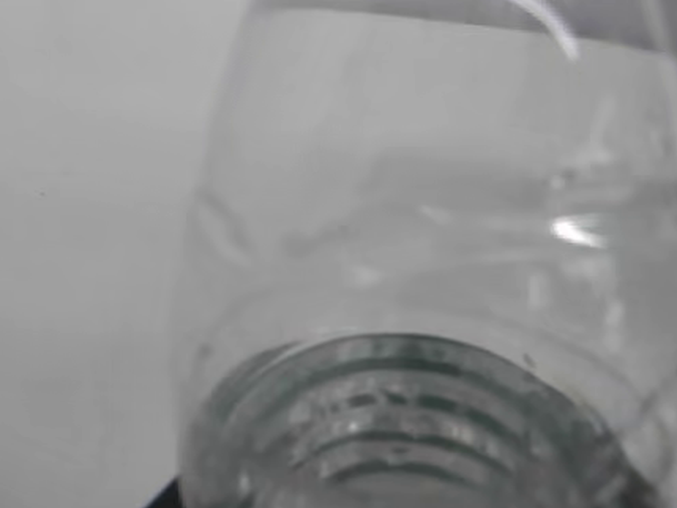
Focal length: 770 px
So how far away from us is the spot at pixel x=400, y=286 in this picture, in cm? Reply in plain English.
It's 29.7 cm away.
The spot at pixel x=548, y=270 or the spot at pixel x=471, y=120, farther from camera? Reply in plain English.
The spot at pixel x=471, y=120 is more distant.
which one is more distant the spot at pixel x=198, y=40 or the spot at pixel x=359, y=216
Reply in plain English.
That's the spot at pixel x=198, y=40.
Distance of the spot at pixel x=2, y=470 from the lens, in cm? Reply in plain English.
20.4 cm.
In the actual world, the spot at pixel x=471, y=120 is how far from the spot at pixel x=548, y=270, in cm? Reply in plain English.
~15.0 cm
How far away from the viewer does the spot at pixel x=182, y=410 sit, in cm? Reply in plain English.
Roughly 22.9 cm.
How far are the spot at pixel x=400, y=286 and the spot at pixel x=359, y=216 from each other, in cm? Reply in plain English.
Just about 5.5 cm.
